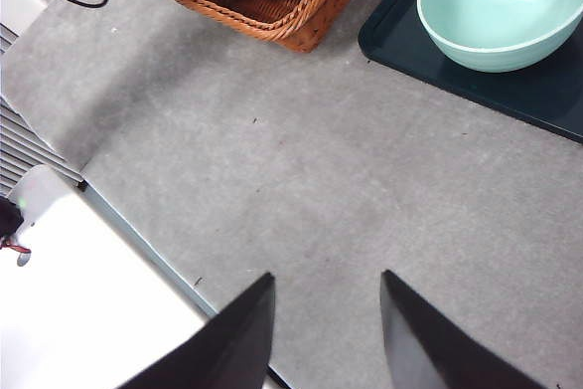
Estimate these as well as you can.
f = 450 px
Input: Based on the photo, which is farther from the gripper's fingertips: the dark tray at (574, 95) or the bowl at (500, 3)?
a. the dark tray b. the bowl
Output: b.
Input: left or right: the wicker basket at (296, 20) position relative to gripper in the image?
a. left b. right
Output: a.
Input: Should the gripper move down or up in the image to stay away from the wicker basket at (296, 20)?
a. up b. down
Output: b.
